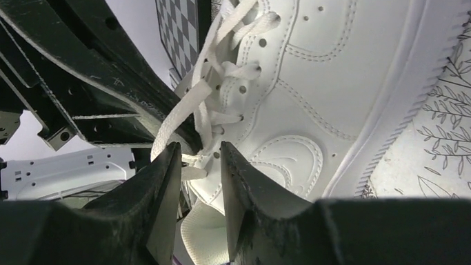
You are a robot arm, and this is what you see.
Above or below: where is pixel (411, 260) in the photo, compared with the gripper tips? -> Below
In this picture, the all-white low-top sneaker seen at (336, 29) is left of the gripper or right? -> Right
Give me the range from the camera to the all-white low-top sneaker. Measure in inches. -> Approximately 4.7 in
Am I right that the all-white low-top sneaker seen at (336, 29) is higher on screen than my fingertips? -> Yes
